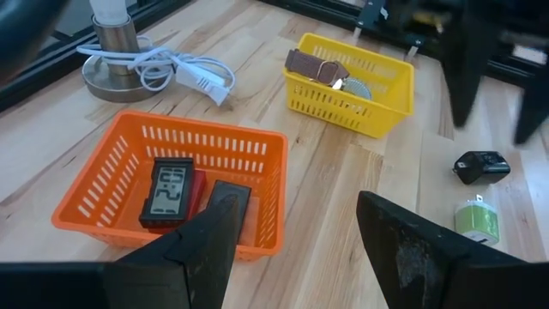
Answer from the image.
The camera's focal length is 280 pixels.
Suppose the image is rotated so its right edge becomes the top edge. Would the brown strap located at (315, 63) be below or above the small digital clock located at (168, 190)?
above

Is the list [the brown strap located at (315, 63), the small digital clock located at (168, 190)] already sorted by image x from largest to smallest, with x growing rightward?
yes

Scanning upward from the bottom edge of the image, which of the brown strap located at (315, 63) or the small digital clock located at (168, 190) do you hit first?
the small digital clock

